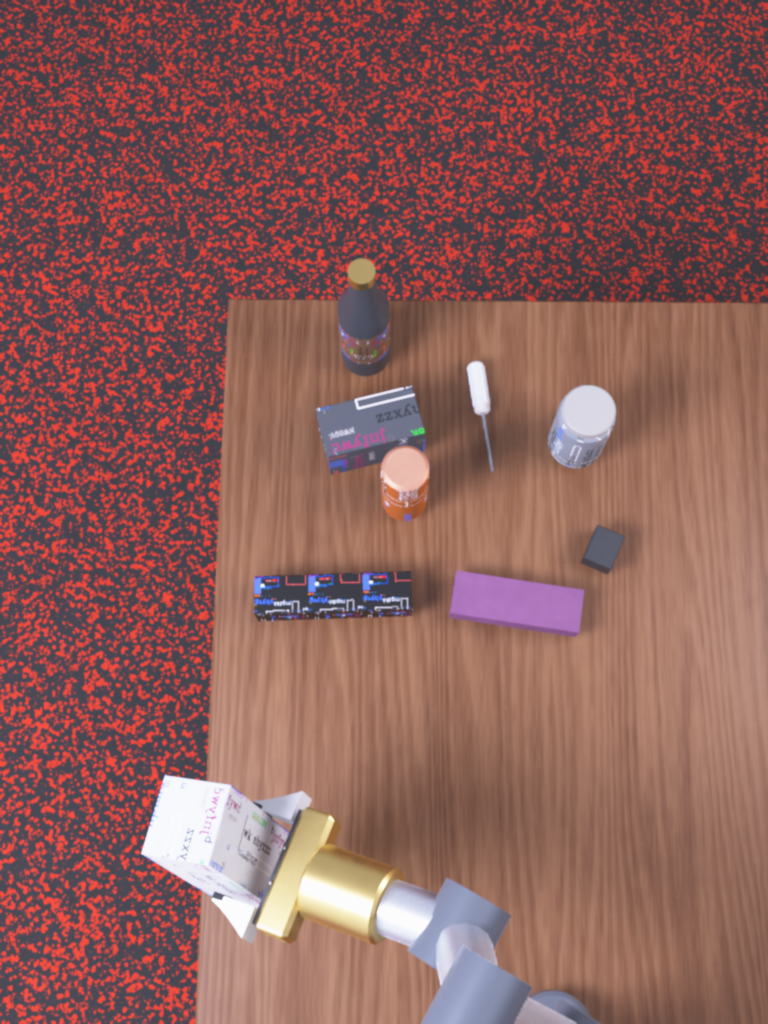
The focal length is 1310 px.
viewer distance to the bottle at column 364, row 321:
1.48 m
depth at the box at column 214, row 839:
1.16 m
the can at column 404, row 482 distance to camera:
1.45 m
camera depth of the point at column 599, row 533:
1.54 m
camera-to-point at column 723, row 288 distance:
2.46 m
